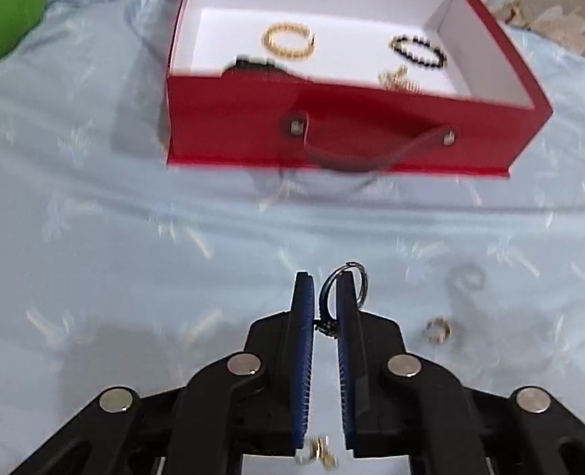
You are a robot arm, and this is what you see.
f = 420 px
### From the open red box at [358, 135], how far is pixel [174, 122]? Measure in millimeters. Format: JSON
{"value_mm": 143}

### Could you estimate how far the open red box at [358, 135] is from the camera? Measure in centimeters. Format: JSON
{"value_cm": 31.7}

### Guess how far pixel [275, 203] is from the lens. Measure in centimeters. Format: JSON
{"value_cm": 31.8}

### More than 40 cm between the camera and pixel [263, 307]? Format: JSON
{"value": false}

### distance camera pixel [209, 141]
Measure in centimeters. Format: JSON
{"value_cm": 31.3}

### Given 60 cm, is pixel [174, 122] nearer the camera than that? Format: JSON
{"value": true}

